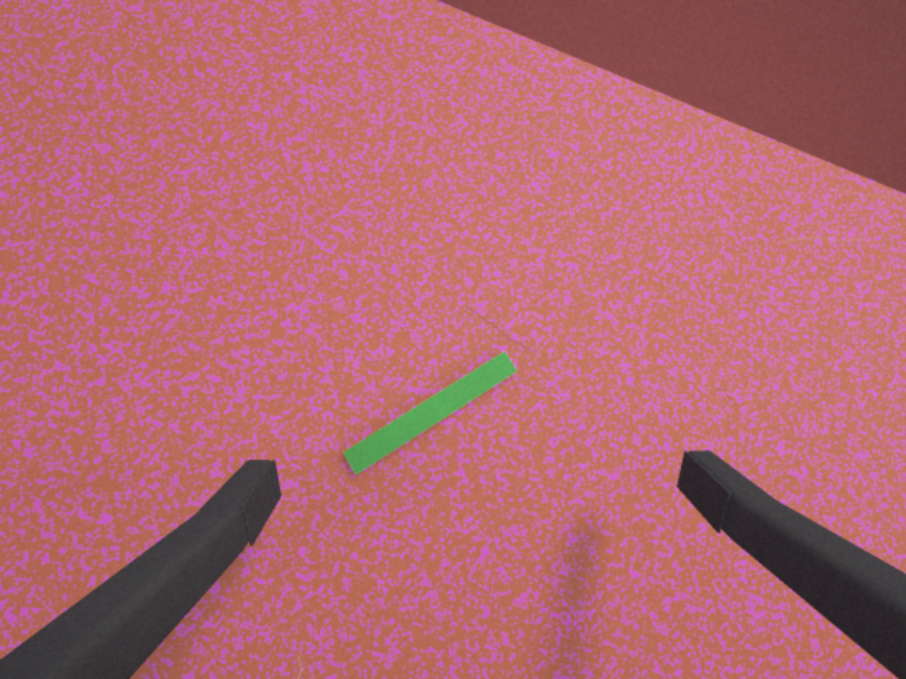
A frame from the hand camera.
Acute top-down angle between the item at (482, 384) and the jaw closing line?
Roughly 31 degrees.

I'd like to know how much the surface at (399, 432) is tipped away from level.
Roughly 0 degrees.

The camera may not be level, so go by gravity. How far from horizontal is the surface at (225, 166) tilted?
Roughly 0 degrees.

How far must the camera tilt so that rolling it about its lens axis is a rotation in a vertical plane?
Roughly 79 degrees.

